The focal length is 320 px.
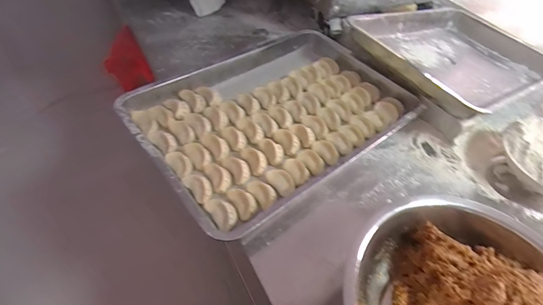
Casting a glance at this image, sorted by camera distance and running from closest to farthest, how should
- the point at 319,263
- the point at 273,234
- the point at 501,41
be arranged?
the point at 319,263 → the point at 273,234 → the point at 501,41

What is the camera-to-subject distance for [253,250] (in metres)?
0.47

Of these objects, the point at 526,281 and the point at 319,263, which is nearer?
the point at 526,281

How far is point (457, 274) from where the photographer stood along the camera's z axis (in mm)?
368

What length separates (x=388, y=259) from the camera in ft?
1.42

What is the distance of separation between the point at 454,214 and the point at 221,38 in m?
0.63

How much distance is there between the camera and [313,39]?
742 millimetres

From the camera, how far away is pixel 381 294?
41.0cm

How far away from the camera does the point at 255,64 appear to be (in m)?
0.70

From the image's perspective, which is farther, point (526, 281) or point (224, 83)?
point (224, 83)

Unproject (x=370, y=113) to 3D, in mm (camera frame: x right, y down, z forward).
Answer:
(194, -77, 621)

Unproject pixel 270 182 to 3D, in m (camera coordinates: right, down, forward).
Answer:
(-0.001, 0.047, 0.501)

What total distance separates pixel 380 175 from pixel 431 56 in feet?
1.33

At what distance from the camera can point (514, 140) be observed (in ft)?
1.77

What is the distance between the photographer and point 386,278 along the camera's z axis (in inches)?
16.69

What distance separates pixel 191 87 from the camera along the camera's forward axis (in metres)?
0.61

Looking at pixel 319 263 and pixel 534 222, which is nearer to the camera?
pixel 319 263

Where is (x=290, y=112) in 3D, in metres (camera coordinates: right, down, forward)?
(0.037, -0.076, 0.600)

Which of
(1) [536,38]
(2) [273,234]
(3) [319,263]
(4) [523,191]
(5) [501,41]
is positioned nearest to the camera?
(3) [319,263]

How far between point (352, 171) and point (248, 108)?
223 mm

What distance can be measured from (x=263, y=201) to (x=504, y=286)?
0.982 ft

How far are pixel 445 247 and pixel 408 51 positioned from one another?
510mm

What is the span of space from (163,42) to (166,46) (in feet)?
0.04
